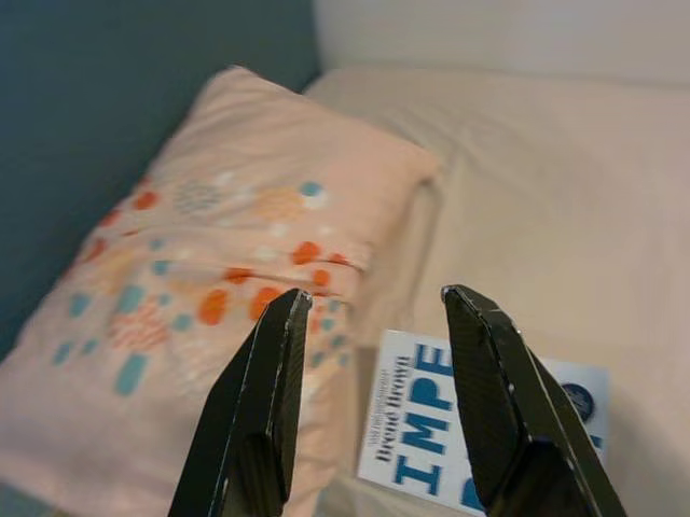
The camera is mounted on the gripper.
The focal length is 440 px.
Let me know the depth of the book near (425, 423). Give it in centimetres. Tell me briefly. Close to 43 cm.
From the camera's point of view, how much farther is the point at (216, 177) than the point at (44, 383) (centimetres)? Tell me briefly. 10 cm, approximately.
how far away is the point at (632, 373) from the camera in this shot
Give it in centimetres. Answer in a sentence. The depth is 46 cm.
